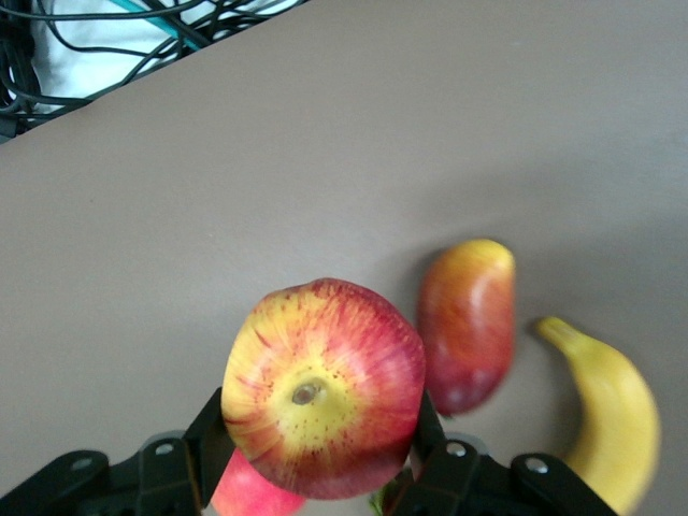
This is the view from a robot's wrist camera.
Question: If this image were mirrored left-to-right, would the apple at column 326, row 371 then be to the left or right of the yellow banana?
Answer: right

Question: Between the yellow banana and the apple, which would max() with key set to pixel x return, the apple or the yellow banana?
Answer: the yellow banana

